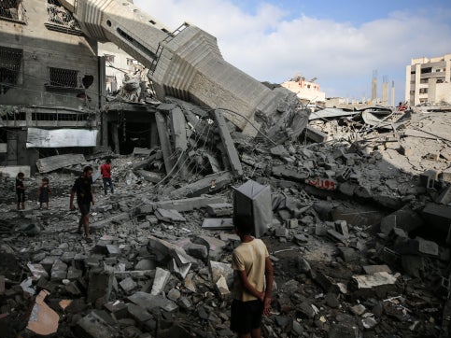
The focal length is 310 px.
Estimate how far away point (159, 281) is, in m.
4.25
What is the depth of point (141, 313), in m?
3.58
